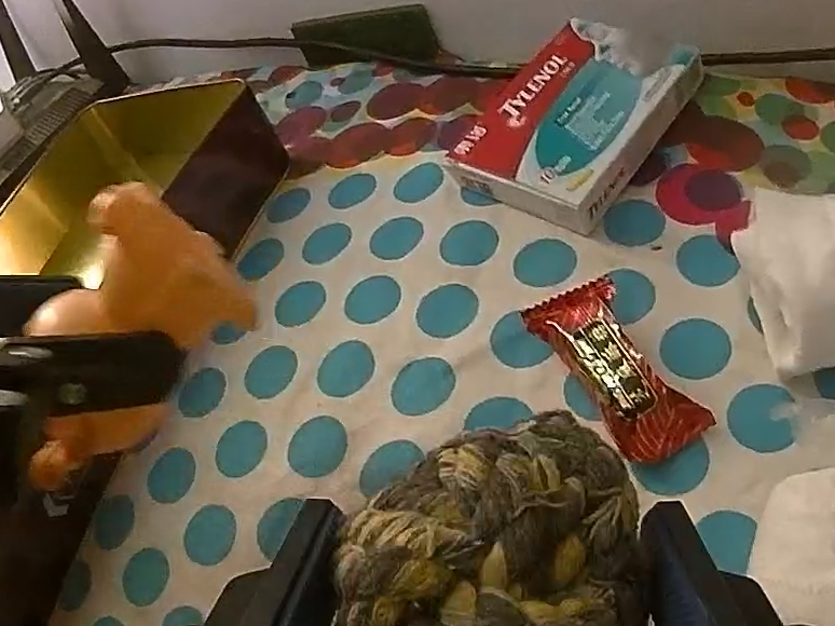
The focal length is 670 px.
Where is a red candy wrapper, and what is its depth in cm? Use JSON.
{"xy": [613, 368], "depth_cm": 19.7}
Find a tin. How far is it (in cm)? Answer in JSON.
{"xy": [137, 163], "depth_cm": 37.0}
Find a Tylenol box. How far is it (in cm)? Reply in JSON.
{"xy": [570, 119], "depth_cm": 26.0}
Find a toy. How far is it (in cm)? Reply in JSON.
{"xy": [149, 291], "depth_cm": 15.5}
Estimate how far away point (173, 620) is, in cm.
20.3
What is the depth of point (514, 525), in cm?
9.5
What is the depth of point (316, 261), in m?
0.282
